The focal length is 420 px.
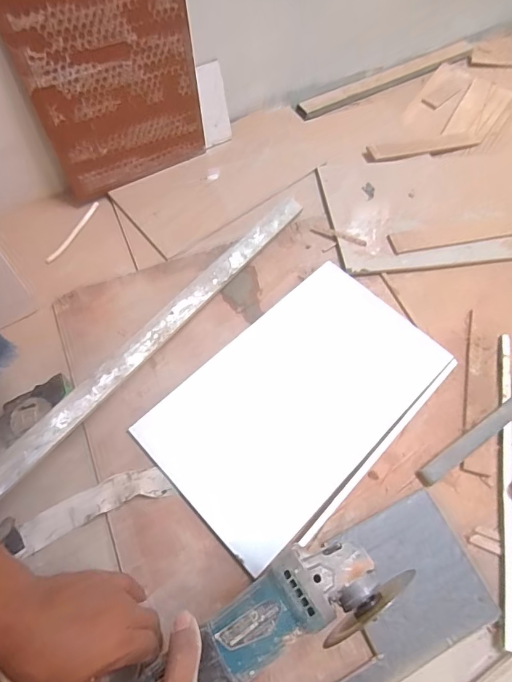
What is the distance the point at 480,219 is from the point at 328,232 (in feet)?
0.86

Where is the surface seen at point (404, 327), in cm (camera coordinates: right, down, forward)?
(22.1, -2.1, 63.0)

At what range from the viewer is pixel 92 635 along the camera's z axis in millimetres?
321

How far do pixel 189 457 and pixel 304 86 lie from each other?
2.499 ft

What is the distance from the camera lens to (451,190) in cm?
75.4

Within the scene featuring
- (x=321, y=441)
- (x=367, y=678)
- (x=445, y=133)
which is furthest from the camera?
(x=445, y=133)

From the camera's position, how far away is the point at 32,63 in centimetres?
54.4

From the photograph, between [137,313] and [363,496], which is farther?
[137,313]

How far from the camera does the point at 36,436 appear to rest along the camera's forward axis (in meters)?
0.50

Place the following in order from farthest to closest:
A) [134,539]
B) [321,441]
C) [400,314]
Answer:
[400,314] → [321,441] → [134,539]

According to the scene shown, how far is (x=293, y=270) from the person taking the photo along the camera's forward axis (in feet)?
2.22

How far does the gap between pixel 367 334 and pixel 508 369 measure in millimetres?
202

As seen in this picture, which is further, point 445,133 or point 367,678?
point 445,133

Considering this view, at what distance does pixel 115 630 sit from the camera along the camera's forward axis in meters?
0.33

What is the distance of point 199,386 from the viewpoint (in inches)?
23.12

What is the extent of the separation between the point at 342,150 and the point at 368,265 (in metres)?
0.26

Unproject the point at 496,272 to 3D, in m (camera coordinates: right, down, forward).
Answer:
(0.381, -0.109, 0.674)

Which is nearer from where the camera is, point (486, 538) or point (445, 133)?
point (486, 538)

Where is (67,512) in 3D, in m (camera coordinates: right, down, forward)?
(-0.229, 0.209, 0.517)

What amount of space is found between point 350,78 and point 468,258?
1.651ft

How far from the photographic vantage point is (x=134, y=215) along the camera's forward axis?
710mm

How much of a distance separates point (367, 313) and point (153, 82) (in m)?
0.47

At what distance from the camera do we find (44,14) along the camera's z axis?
20.22 inches
